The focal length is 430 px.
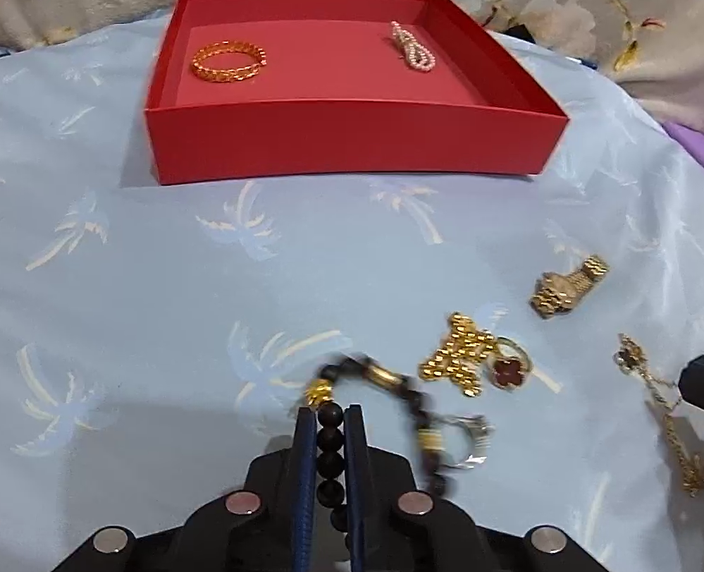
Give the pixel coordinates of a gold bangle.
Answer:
(230,61)

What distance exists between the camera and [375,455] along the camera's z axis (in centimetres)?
9.5

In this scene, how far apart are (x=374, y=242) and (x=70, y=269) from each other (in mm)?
143

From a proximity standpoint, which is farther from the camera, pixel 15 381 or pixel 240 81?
pixel 240 81

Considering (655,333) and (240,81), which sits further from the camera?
(240,81)

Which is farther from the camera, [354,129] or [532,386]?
[354,129]

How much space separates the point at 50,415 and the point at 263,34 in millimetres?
348

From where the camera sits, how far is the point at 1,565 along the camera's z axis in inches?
3.14

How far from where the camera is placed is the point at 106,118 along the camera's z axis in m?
0.249

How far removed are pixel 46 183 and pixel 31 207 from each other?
2.2 centimetres

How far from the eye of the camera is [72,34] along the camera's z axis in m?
0.368

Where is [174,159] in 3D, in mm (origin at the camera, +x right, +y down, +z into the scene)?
(-89, -65, 200)

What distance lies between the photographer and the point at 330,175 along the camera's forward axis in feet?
0.776

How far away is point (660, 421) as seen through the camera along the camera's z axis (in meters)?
0.159

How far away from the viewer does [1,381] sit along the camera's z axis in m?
0.122

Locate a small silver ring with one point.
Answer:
[477, 449]

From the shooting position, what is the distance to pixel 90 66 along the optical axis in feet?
0.971

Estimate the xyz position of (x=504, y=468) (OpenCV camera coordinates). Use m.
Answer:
(0.055, 0.064, 0.137)

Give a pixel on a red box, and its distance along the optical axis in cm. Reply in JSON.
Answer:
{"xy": [357, 145], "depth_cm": 22.2}

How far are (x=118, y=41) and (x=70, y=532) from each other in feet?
1.386

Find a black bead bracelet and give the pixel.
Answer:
[330, 455]
